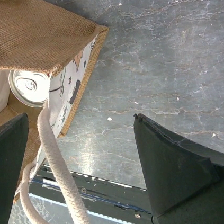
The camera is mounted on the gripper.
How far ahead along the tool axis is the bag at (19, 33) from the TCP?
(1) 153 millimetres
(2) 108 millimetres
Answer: (2) 108 millimetres
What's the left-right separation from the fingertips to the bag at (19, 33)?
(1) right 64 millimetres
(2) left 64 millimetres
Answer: (2) left 64 millimetres
